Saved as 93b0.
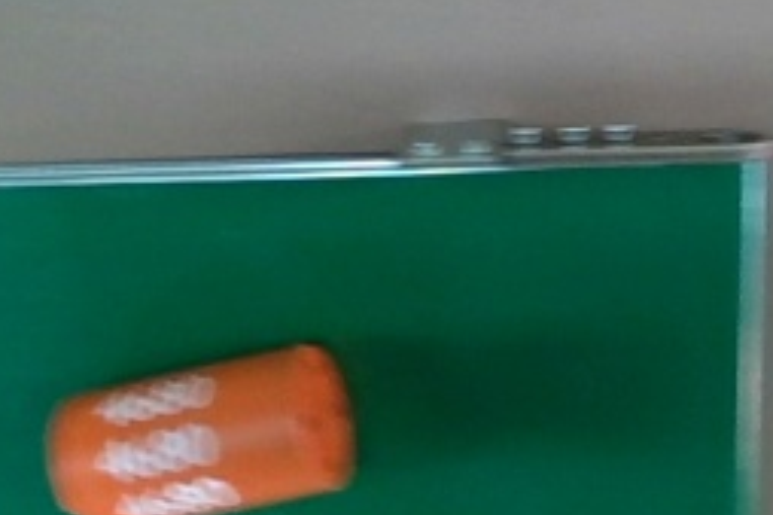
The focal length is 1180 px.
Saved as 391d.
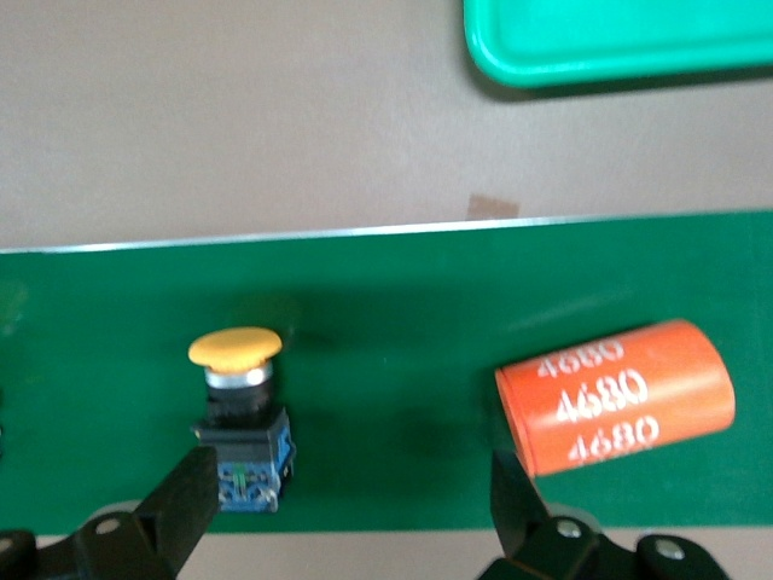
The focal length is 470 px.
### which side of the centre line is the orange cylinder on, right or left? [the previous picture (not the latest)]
left

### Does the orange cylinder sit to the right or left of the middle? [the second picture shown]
right

